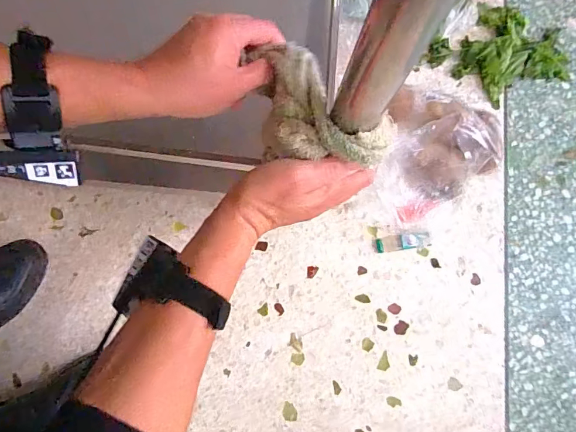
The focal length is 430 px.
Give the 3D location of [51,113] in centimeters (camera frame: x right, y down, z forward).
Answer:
(-17.0, -7.4, 29.4)

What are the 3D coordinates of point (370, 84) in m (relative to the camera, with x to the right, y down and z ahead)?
(0.054, -0.087, 0.285)

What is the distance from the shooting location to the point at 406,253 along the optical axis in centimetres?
66.1

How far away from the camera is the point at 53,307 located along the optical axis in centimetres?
59.2

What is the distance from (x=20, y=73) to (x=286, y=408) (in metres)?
0.517

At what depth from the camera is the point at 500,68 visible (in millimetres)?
711

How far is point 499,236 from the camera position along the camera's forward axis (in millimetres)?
680

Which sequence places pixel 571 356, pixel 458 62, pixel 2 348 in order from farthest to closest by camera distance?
1. pixel 458 62
2. pixel 571 356
3. pixel 2 348

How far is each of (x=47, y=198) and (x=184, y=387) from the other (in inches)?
18.26

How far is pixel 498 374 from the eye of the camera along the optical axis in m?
0.637

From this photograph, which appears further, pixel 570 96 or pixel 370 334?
pixel 570 96

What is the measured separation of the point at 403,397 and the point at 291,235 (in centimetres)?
28.0

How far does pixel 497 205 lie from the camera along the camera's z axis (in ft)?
2.263

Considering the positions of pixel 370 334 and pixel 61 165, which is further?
pixel 370 334

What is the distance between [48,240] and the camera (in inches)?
24.10

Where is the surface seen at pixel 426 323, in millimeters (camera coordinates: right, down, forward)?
(202, 158, 641)

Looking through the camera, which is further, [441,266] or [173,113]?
[441,266]

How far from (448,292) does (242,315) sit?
12.16 inches

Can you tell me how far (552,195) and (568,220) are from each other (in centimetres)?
4.4

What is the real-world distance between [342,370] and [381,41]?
0.488 metres

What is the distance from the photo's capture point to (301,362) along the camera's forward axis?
0.612 m

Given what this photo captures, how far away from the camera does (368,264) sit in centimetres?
65.1

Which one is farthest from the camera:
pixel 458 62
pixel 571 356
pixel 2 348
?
pixel 458 62
